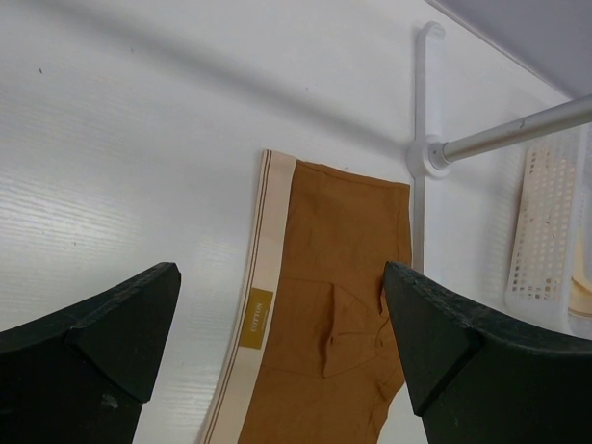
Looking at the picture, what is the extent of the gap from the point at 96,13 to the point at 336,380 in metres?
0.428

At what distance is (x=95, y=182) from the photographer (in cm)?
32.2

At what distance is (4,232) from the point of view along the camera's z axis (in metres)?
0.290

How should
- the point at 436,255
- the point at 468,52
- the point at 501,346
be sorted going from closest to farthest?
the point at 501,346
the point at 436,255
the point at 468,52

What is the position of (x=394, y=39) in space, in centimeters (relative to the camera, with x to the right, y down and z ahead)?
(13.0, -24.1, 49.9)

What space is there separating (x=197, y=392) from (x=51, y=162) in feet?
0.780

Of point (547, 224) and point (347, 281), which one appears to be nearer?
point (347, 281)

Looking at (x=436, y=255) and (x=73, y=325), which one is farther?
(x=436, y=255)

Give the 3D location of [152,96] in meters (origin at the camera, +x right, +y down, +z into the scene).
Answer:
(-0.134, -0.116, 0.350)

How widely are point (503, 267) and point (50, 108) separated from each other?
1.965 feet

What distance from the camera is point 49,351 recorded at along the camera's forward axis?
72 millimetres

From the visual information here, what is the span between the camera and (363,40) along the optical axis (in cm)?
47.5

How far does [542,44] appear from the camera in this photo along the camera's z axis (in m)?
0.604

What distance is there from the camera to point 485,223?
21.74 inches

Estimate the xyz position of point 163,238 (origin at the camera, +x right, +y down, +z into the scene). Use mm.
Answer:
(-121, 15, 343)

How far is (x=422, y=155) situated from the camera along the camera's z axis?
1.542 ft

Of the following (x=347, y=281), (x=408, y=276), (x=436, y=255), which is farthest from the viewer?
(x=436, y=255)

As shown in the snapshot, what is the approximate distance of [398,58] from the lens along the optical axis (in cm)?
50.0

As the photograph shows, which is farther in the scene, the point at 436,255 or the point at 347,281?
the point at 436,255

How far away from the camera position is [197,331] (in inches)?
13.75

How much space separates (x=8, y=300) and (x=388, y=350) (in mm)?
378

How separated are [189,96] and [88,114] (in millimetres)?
91

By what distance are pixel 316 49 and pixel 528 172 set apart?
394 mm
